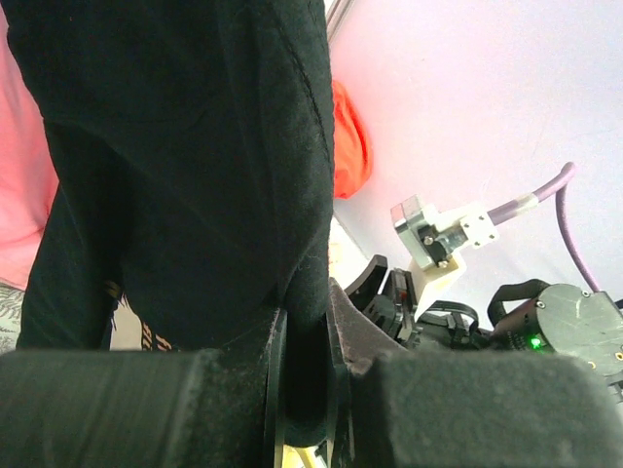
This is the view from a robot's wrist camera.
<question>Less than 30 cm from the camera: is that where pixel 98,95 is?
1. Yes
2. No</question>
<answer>1</answer>
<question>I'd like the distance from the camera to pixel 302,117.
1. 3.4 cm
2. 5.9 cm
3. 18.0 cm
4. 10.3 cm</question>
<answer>4</answer>
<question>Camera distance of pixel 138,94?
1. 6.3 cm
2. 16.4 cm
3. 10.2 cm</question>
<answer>2</answer>
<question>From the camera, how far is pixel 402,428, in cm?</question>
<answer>3.1 cm</answer>
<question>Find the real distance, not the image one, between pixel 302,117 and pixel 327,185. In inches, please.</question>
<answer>0.8 in</answer>
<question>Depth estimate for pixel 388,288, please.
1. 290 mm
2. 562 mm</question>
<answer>1</answer>
